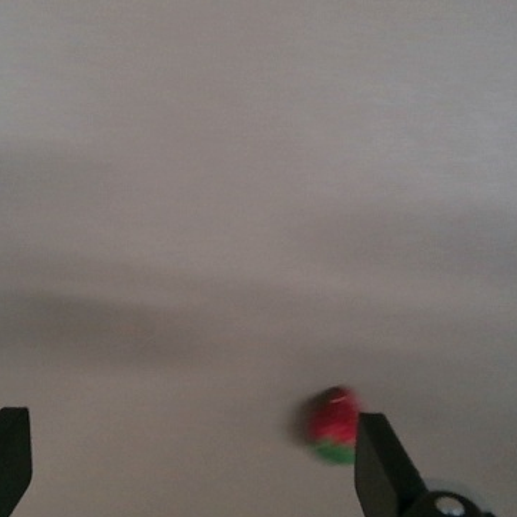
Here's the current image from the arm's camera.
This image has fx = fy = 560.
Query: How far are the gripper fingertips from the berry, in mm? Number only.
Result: 138
